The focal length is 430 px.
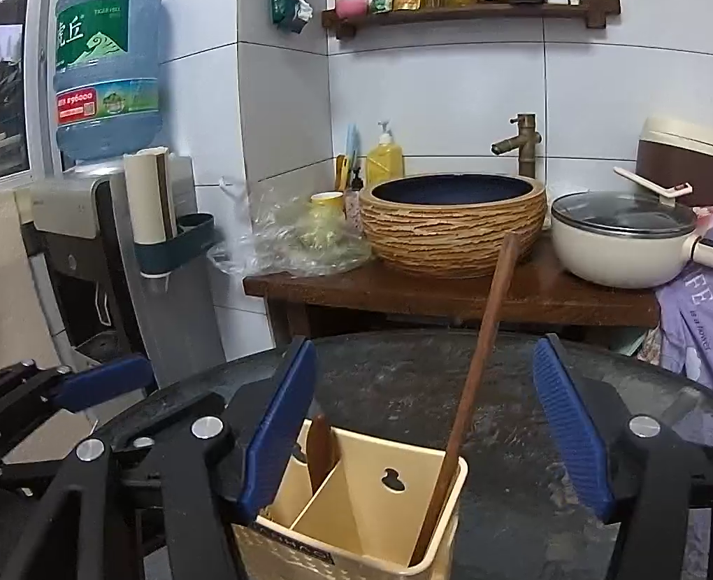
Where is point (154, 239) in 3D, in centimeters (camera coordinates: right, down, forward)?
(-38.3, -8.2, 74.7)

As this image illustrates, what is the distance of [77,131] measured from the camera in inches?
28.01

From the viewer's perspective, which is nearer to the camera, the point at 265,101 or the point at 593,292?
the point at 593,292

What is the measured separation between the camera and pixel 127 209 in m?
0.744

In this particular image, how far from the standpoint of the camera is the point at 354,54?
1.057m

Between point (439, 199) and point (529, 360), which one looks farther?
point (439, 199)

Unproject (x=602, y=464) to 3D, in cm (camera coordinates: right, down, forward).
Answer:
(4.5, 3.6, 6.9)

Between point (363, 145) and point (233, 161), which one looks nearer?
point (233, 161)

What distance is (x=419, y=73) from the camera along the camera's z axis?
1.011 m

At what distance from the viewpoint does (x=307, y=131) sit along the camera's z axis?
1.060 metres

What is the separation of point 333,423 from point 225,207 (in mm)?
612

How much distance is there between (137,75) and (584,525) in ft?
3.285

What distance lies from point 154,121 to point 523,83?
2.901ft

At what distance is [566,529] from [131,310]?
2.704 ft

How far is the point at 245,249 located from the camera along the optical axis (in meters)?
0.867

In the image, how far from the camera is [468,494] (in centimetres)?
34.6

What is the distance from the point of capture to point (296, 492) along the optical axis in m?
0.262
